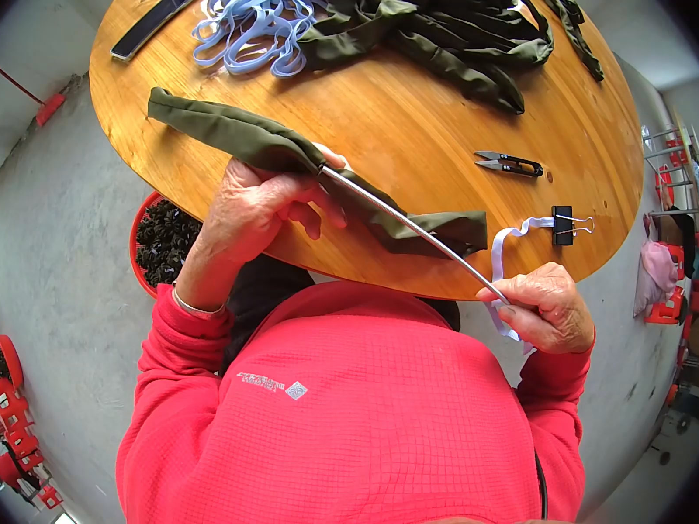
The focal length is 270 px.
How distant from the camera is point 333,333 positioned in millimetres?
222

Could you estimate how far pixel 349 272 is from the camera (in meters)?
0.25

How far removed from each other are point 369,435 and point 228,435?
0.285 ft

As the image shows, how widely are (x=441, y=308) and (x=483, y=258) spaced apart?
0.27 meters

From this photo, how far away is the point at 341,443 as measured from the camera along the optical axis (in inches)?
5.43

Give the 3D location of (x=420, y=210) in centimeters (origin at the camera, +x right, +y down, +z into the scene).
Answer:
(7.1, -5.2, 26.0)

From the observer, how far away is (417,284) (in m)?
0.26

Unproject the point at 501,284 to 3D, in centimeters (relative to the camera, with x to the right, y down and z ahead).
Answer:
(12.1, 1.8, 18.9)

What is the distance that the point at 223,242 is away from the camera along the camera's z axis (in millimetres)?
172

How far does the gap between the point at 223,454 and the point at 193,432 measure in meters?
0.03

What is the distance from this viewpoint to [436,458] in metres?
0.13

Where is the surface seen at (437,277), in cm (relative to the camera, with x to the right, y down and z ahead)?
(9.0, 1.6, 26.2)

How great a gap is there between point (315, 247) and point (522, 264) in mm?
241

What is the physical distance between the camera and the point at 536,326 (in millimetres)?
169

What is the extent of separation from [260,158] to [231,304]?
13.08 inches

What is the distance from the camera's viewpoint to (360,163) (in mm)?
252

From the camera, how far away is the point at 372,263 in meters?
0.26

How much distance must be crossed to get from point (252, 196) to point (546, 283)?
0.22 metres
